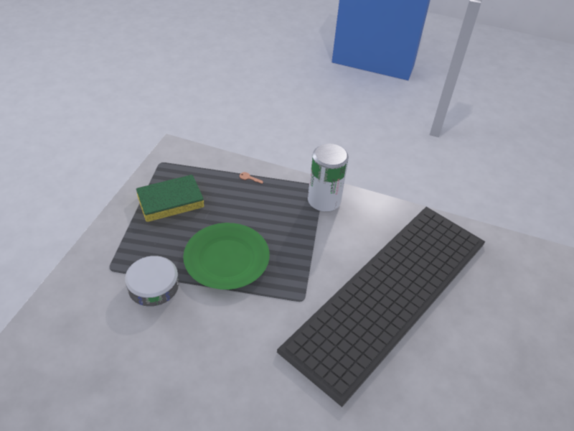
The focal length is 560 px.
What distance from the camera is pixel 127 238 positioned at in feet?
3.339

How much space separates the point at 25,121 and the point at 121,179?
0.648 metres

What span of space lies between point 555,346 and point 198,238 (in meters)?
0.630

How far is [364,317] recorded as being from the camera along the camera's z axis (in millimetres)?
913

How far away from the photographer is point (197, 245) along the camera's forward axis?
1.000 m

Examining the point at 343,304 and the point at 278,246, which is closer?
the point at 343,304

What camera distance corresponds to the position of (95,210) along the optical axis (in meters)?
2.288

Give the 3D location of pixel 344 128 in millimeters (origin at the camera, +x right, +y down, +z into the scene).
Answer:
(280, -428, 2747)

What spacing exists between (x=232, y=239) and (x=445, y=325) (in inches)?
15.74

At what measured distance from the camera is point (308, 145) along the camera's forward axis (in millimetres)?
2643

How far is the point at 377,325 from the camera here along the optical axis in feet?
2.961

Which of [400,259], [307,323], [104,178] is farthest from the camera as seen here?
[104,178]

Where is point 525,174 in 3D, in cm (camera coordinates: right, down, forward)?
(110.0, -18.7, 257.6)

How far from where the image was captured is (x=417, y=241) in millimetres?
1028

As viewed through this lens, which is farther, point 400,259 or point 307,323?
point 400,259

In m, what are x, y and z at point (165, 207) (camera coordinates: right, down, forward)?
(-0.226, -0.014, 1.040)

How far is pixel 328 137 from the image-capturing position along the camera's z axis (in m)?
2.691

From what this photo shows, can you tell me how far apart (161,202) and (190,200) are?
2.15 inches

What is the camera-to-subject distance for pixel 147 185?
1.078m

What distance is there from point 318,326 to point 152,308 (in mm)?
274

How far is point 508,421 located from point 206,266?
534 mm

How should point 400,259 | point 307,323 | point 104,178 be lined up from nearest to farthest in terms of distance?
point 307,323
point 400,259
point 104,178
